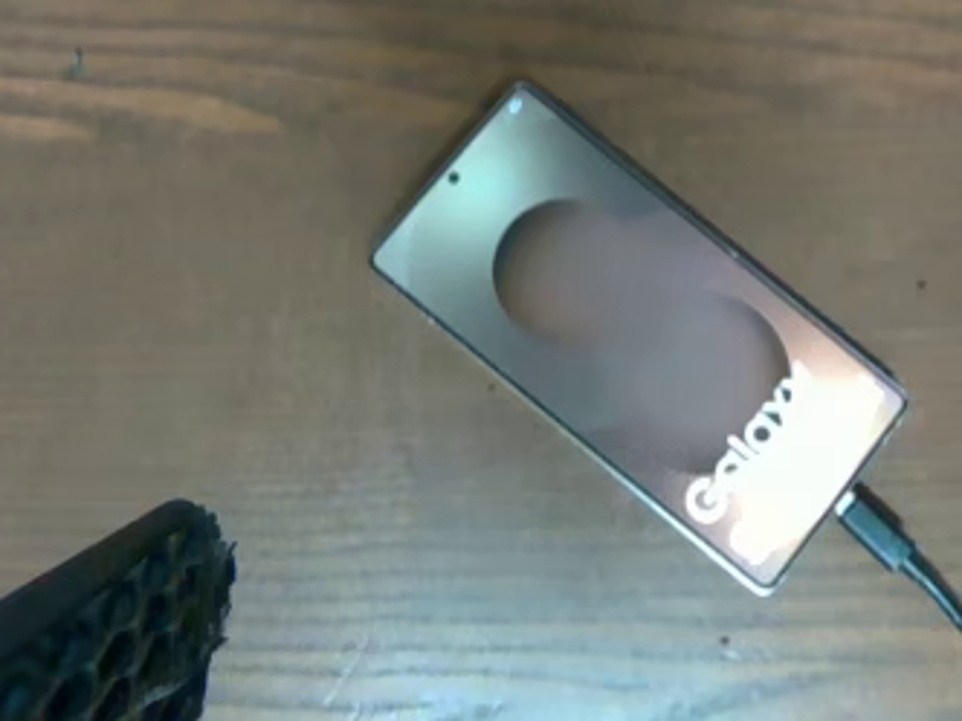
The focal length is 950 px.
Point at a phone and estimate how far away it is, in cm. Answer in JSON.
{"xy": [656, 343], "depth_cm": 29.3}
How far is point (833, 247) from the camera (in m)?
0.313
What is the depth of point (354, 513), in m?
0.285
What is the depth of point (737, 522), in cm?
28.6
